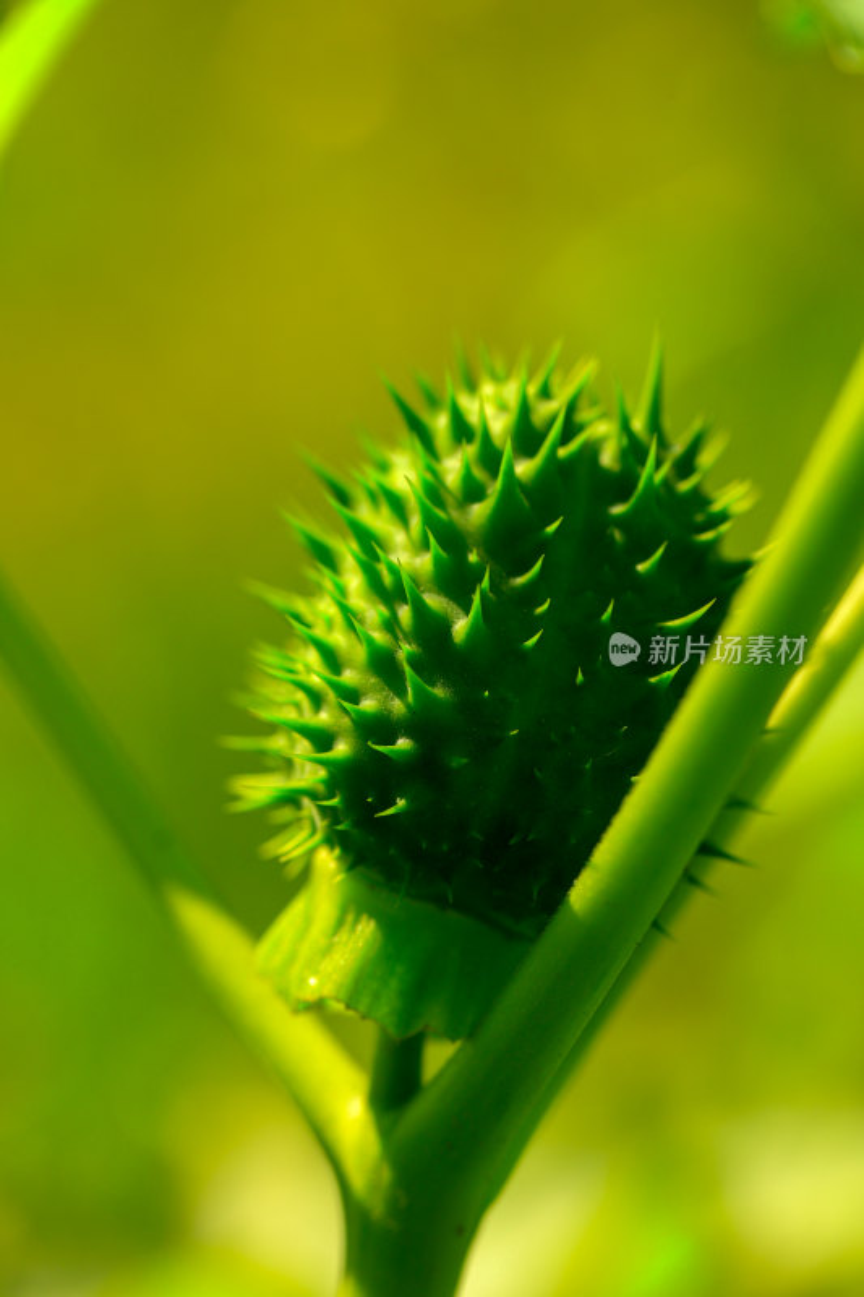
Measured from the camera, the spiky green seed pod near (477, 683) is 0.119 m away.
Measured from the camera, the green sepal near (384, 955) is 0.123 m away.
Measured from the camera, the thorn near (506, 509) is 0.123 m away.
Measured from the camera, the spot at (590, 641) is 0.120 m away.
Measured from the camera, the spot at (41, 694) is 0.135 m away.
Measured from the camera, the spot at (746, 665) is 0.105 m away.
